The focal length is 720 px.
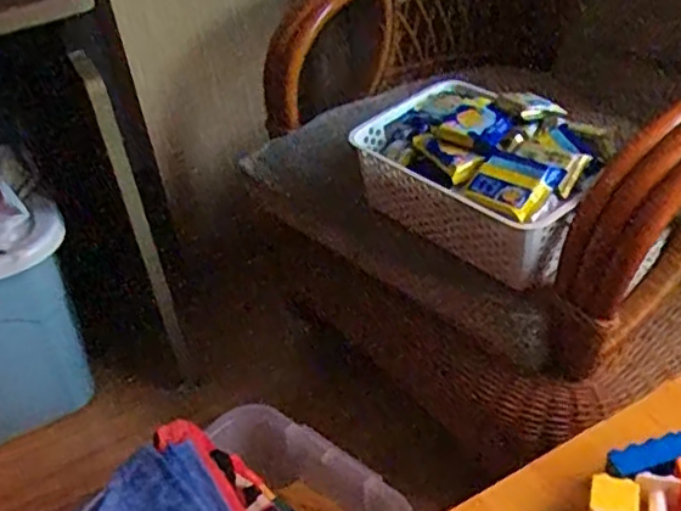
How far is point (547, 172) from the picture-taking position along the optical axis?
780 mm

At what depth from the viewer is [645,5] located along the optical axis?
1.224 meters

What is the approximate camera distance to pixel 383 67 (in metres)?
1.342

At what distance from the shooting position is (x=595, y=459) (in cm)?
55.1

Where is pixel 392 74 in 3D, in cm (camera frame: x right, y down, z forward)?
(9.7, -34.0, 135.1)

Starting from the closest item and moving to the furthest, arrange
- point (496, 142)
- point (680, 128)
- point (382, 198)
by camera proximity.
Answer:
point (680, 128) → point (496, 142) → point (382, 198)

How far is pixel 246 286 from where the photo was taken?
51.69 inches

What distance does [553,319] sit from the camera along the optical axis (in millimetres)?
832

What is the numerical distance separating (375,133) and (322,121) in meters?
0.266

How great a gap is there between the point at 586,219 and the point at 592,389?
0.220 m

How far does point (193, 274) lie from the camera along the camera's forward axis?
1.327 m

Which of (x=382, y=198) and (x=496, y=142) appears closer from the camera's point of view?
(x=496, y=142)

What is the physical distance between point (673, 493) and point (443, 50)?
1.008 metres

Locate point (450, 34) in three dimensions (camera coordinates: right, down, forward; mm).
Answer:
(208, -418, 1356)

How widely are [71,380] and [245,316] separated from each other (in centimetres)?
31.8

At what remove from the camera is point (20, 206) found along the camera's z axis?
3.818ft

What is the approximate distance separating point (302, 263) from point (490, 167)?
21.30 inches

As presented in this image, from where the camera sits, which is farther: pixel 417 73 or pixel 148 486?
pixel 417 73

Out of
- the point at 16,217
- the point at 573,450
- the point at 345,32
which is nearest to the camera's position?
the point at 573,450

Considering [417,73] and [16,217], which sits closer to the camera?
[16,217]

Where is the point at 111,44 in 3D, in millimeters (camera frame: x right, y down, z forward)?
(-341, -314, 1065)

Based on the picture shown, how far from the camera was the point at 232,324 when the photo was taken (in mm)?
1327

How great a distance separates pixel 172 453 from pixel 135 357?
51.8cm
